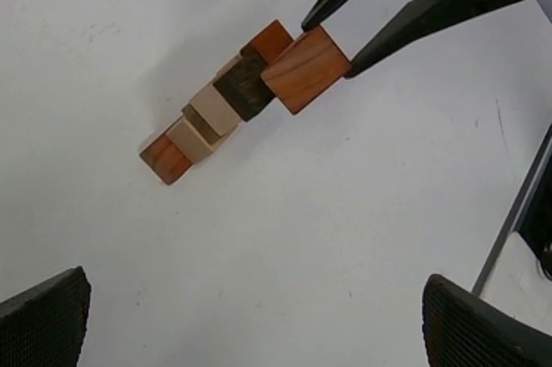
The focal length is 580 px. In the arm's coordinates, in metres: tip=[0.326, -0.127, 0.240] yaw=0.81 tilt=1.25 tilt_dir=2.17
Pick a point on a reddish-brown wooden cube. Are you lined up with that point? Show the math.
Reddish-brown wooden cube: pixel (306, 68)
Going straight down, the gripper lands at: (56, 344)
Offset right in the picture ≈ 0.082 m
Offset up in the picture ≈ 0.140 m
Picture right, in the arm's axes = (cos(yaw), sin(yaw)) = (cos(0.81), sin(0.81)) = (0.689, 0.724)
Picture up, in the arm's axes = (-sin(yaw), cos(yaw)) = (-0.724, 0.689)
Move = offset right × picture right + offset up × picture up = 0.082 × (0.689, 0.724) + 0.140 × (-0.724, 0.689) = (-0.045, 0.156) m
New position = tip + move = (0.326, -0.127) + (-0.045, 0.156) = (0.281, 0.029) m
Distance to move = √((-0.045)² + 0.156²) = 0.162 m
Lined up (within 0.02 m)? 0.162 ≥ 0.02, so no
